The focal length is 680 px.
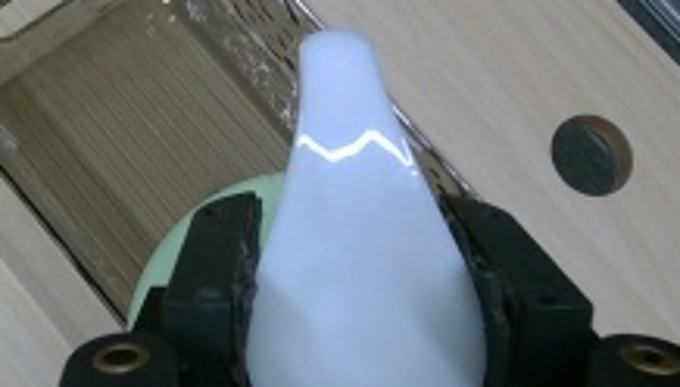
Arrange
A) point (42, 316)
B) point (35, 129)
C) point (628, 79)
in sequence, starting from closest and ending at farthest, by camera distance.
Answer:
point (42, 316) < point (35, 129) < point (628, 79)

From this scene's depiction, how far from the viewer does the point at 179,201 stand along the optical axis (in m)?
0.363

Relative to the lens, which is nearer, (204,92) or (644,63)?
(204,92)

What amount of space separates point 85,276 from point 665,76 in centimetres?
35.5

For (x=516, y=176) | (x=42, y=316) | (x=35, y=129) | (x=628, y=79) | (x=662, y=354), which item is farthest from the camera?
(x=628, y=79)

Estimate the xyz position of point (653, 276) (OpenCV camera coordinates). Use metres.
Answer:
(0.175, 0.047, 0.393)

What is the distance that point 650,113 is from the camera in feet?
1.374

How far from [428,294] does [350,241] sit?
0.012m

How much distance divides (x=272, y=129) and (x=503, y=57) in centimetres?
14.6

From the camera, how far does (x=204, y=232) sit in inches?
3.69

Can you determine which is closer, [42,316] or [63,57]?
[42,316]

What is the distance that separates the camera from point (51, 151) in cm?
36.0

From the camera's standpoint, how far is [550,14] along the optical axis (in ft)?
1.404

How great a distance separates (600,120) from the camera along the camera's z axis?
0.416 metres

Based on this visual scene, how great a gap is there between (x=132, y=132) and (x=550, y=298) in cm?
32.4

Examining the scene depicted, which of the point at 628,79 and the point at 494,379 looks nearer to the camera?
the point at 494,379

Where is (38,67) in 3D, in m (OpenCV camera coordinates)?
(-0.170, -0.071, 0.370)

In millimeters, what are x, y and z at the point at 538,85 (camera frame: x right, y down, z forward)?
(116, -64, 414)

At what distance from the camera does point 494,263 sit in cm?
8.8

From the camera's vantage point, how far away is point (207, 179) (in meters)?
0.369

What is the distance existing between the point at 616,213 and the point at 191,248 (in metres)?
0.357

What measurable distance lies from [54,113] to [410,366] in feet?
1.088

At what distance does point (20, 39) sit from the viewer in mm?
346
